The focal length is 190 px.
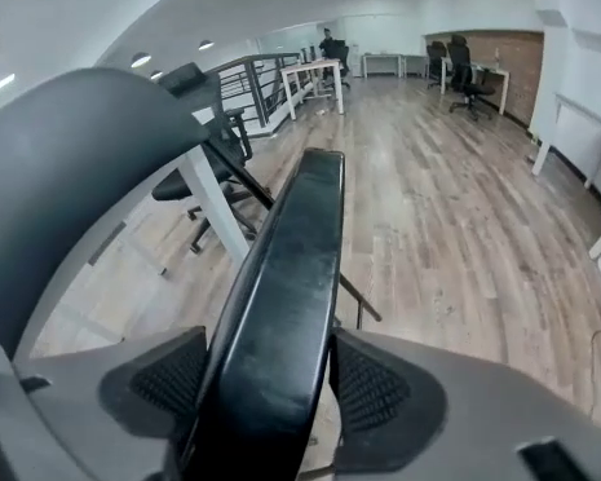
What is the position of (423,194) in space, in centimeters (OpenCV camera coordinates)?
(80.7, -28.9, 118.8)

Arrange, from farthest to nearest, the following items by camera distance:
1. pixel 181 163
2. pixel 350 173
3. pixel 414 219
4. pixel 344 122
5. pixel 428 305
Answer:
pixel 344 122 > pixel 350 173 > pixel 414 219 > pixel 428 305 > pixel 181 163

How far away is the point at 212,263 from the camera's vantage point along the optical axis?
1.07 meters

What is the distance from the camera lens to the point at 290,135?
88.99 inches

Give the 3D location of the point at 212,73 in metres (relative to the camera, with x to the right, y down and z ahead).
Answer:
(-0.561, -1.172, 1.001)

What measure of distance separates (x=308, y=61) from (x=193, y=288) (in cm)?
314.6

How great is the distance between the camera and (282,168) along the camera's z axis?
167.8 cm

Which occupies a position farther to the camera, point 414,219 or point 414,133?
point 414,133

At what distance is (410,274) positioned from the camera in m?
0.85

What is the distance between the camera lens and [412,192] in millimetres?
1220

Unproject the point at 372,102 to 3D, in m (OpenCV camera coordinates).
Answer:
(1.299, -2.284, 2.861)

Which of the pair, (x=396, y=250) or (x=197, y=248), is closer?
(x=396, y=250)

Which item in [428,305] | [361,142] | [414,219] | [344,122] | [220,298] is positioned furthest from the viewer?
[344,122]

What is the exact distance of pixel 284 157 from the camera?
72.38 inches

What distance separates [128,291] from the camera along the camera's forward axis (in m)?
0.98

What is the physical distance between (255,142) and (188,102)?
131.3 cm

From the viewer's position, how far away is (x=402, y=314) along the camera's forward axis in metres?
0.74

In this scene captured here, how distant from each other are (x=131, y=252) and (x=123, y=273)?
0.21m

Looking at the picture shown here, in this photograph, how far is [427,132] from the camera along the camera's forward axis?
72.01 inches

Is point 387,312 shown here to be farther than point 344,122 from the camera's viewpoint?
No

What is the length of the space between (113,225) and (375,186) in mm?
1402

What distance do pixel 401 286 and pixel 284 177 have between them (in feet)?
3.86

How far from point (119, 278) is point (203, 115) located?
148.8cm
